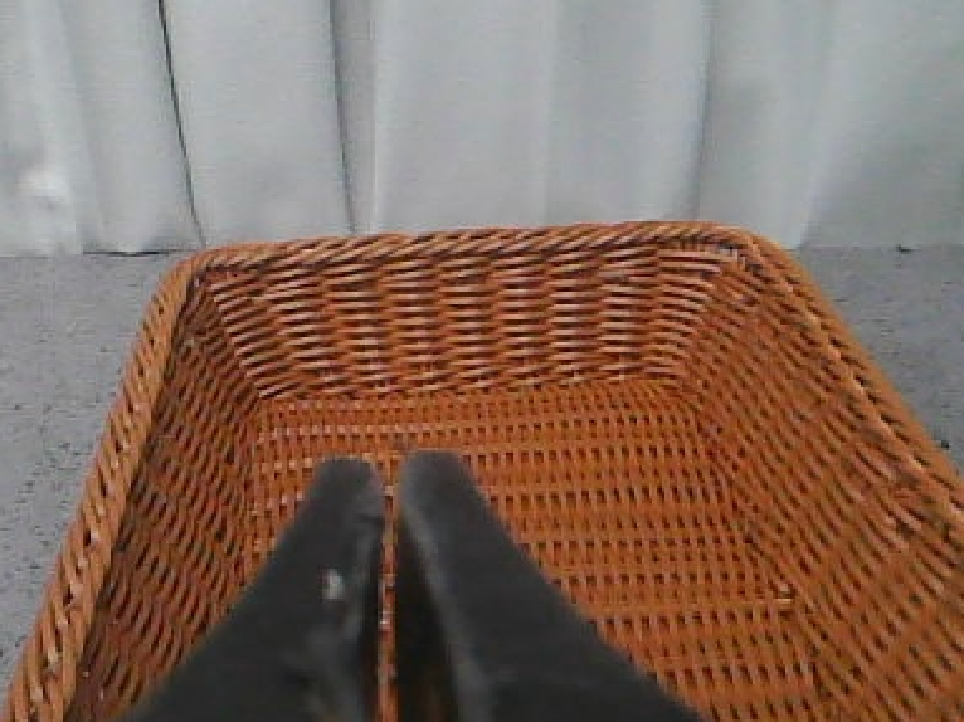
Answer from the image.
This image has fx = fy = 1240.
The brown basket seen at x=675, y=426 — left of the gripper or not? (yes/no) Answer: no
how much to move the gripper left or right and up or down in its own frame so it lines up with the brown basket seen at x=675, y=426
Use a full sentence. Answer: The sideways and vertical offset from the gripper's axis to the brown basket seen at x=675, y=426 is 0.117 meters right and 0.154 meters down.
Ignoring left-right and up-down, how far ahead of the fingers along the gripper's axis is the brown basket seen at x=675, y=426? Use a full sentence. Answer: The axial distance from the jaws to the brown basket seen at x=675, y=426 is 0.317 meters.
